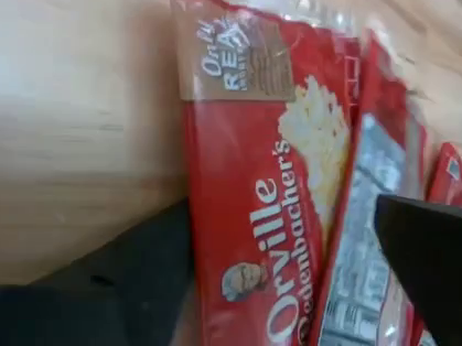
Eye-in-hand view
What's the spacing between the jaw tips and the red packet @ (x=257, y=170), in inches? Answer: Close to 0.9 in.
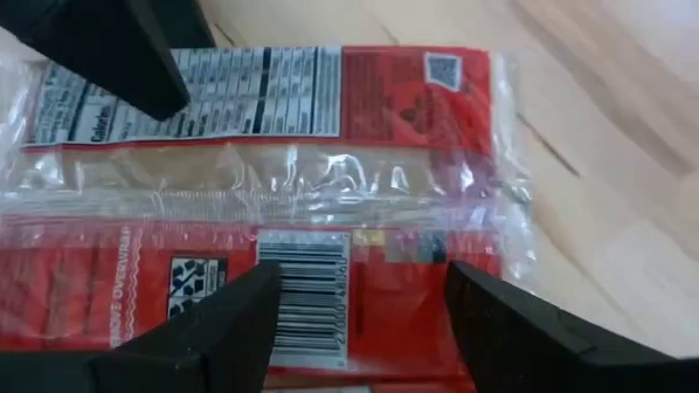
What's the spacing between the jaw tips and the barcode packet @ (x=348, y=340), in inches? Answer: Close to 0.7 in.
